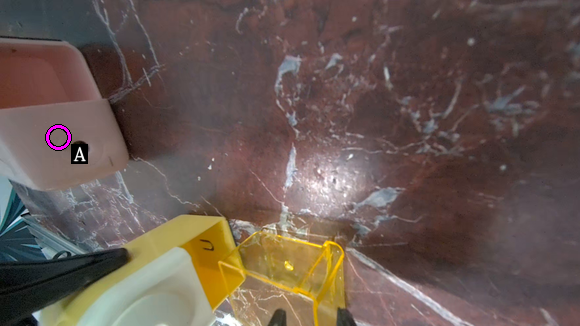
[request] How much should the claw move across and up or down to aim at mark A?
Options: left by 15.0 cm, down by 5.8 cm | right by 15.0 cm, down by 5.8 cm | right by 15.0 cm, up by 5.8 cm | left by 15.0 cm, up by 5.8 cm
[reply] left by 15.0 cm, up by 5.8 cm
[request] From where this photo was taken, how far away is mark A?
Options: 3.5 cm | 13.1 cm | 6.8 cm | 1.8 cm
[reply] 13.1 cm
